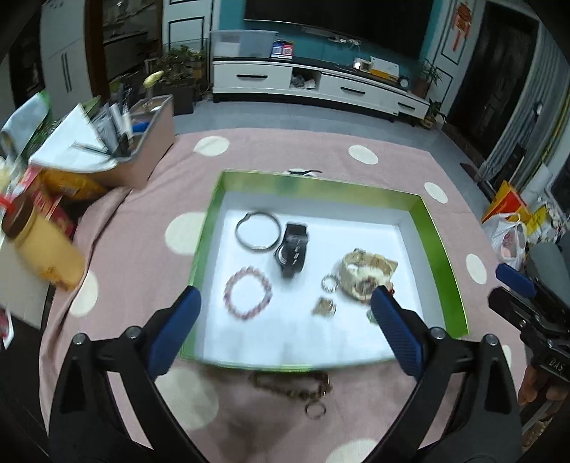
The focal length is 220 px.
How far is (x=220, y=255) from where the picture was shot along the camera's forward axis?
0.839ft

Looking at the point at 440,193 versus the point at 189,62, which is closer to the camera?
the point at 440,193

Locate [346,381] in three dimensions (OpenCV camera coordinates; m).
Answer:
(0.065, 0.166, 0.184)

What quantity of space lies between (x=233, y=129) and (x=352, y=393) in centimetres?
50.0

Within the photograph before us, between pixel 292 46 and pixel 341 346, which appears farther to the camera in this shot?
pixel 292 46

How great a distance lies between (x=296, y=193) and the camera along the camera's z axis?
27.6 centimetres

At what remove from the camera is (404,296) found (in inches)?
9.89

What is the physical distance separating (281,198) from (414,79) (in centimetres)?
241.7

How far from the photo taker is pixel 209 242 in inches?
8.40

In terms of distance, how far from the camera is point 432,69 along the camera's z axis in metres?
1.465

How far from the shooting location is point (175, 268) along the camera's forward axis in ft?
0.783

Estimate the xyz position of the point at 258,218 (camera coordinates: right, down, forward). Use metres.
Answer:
(-0.036, -0.010, 0.298)

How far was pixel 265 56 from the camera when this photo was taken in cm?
129.2

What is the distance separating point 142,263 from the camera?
0.234 meters

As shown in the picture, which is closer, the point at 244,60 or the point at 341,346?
the point at 341,346

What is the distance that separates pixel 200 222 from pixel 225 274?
0.089 m

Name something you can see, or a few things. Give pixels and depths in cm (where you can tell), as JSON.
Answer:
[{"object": "black watch", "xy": [292, 254], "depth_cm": 20.8}, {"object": "green-walled box", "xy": [442, 256], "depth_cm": 21.8}, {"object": "black clip", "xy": [303, 173]}, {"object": "gold watch", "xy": [367, 272], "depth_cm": 21.7}, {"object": "ring", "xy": [308, 415]}, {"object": "yellow jar", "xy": [43, 246]}]

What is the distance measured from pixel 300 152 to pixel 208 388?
1.345ft
